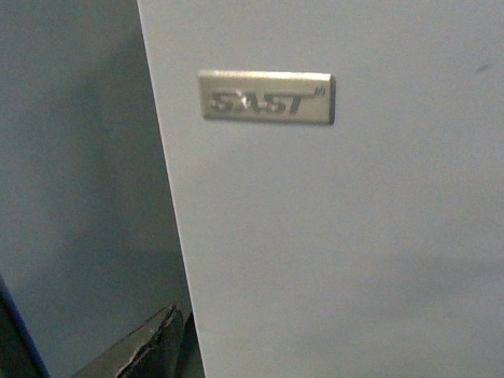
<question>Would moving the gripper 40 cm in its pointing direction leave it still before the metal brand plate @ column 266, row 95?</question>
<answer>No.</answer>
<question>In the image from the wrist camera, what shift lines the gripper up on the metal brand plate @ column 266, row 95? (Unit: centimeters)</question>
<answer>left 3.3, up 2.1</answer>
